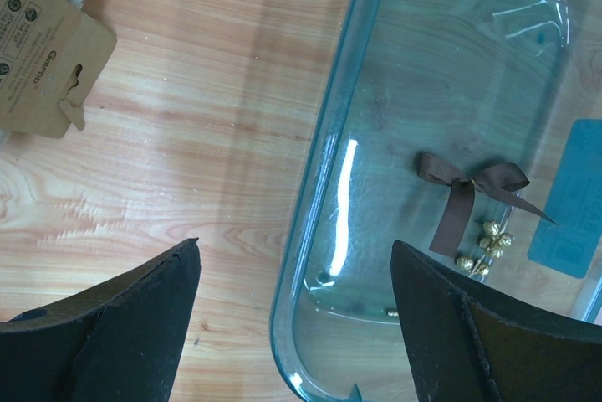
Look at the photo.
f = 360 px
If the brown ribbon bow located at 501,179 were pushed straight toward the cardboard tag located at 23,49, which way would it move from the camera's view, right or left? left
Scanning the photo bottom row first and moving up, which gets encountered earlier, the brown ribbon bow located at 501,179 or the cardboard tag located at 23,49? the brown ribbon bow
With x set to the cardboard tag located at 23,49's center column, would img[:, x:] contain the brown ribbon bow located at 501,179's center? yes
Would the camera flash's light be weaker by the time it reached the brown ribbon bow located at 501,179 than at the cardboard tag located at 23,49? yes
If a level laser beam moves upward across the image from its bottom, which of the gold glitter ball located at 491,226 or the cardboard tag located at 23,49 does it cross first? the gold glitter ball
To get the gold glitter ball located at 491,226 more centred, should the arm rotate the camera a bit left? no
